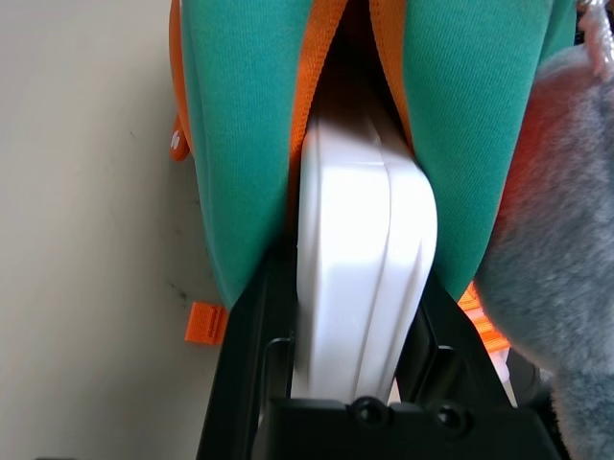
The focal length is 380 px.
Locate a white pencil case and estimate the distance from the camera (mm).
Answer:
(361, 248), 78 mm

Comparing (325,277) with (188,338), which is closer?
(325,277)

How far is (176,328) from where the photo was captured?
0.22 m

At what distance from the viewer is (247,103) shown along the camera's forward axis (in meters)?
0.08

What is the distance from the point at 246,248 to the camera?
0.11 metres

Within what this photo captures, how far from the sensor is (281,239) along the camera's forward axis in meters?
0.11

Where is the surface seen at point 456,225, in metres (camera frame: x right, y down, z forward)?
(0.038, -0.002, 0.096)

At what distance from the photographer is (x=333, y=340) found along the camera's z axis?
9.0cm

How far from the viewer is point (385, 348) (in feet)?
0.30

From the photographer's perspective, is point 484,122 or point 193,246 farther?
point 193,246

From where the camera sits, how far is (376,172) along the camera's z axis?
8.2 centimetres

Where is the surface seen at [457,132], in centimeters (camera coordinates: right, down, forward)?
(3.3, -2.2, 8.3)

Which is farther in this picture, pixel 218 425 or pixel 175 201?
pixel 175 201

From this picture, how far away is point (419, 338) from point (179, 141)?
8.45 inches

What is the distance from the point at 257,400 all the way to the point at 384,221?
43 millimetres

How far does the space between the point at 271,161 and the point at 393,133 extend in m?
0.03

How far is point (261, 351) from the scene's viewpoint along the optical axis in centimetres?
7.8
